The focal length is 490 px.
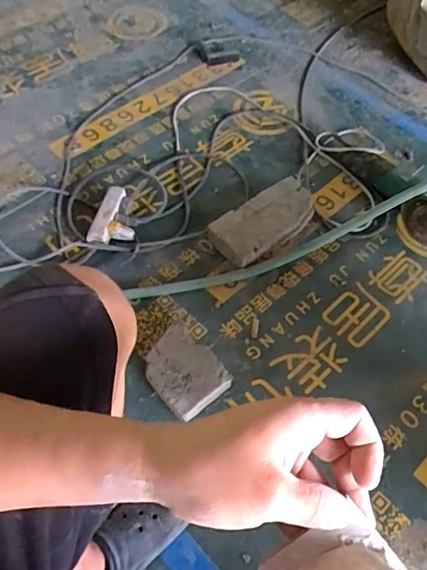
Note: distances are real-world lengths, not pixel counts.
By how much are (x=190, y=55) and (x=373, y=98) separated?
0.485 m

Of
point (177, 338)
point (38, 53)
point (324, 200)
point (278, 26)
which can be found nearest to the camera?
point (177, 338)

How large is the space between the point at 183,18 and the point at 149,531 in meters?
1.365

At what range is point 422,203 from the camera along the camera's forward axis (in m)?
0.932

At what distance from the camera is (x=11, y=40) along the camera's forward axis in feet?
3.825

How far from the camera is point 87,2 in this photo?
131.8 centimetres

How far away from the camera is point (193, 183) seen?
105.0 centimetres

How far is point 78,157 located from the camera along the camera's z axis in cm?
108.0

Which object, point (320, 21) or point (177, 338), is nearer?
point (177, 338)

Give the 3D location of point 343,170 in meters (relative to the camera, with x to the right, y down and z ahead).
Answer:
(0.288, -0.252, 1.063)

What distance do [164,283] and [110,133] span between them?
401mm

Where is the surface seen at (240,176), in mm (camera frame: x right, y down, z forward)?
(63, -236, 1072)

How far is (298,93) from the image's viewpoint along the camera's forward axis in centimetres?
131.2

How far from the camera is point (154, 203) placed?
1010mm

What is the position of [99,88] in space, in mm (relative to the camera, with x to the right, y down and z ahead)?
(-261, -455, 1185)

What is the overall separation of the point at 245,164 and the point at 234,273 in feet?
1.026

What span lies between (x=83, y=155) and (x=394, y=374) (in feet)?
2.547

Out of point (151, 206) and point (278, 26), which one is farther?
point (278, 26)

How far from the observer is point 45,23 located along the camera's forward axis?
1.204 meters

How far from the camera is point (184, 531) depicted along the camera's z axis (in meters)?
0.688

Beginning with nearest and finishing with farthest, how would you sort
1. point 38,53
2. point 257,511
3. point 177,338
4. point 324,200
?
point 257,511, point 177,338, point 324,200, point 38,53

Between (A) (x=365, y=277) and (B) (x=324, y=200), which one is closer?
(A) (x=365, y=277)

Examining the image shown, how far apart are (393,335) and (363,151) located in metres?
0.410
